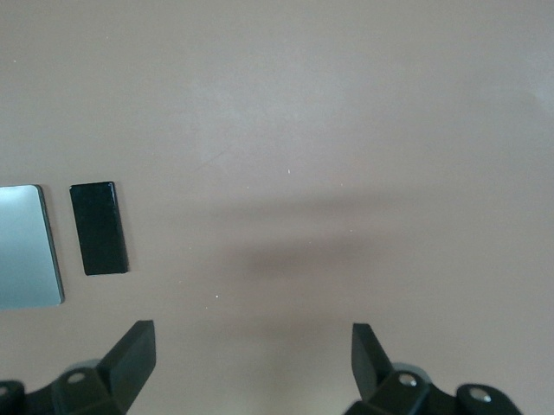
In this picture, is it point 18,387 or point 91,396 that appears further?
point 18,387

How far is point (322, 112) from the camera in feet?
1.754

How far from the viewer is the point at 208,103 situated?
532 mm

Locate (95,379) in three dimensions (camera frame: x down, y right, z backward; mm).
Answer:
(56, -60, -109)

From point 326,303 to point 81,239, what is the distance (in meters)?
0.433

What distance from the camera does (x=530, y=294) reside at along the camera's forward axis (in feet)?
1.912

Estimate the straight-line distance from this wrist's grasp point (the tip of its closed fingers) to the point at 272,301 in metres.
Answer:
0.435

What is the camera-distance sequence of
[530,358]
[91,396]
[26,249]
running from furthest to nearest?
[530,358] > [26,249] > [91,396]

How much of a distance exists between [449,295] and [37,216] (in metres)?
0.716

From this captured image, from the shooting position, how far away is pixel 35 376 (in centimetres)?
60.9

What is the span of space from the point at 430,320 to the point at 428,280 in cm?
7.5

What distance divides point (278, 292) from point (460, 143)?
39.1 centimetres

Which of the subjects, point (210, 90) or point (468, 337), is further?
point (468, 337)

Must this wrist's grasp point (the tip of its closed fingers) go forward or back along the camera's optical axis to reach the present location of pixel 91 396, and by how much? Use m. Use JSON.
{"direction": "back", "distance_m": 0.064}

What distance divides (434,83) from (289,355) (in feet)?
1.715

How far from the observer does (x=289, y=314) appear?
591 mm

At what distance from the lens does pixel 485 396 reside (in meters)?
0.094

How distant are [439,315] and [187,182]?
1.622 feet

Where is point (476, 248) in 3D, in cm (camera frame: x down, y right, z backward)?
(6.8, 33.8, -57.0)

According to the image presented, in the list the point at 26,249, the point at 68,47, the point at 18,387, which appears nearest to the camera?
the point at 18,387

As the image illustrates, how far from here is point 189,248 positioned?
1.875 ft

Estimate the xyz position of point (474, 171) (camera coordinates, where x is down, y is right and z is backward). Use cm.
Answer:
(-6.2, 32.3, -54.9)

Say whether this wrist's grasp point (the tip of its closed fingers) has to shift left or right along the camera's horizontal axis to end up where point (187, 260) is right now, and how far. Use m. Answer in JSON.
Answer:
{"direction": "left", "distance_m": 0.147}

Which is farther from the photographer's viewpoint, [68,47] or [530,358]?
[530,358]

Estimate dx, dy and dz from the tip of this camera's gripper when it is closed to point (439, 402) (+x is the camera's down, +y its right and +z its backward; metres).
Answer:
(-0.001, 0.060, 0.063)

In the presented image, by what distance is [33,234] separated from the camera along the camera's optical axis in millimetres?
559

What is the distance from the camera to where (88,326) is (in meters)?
0.595
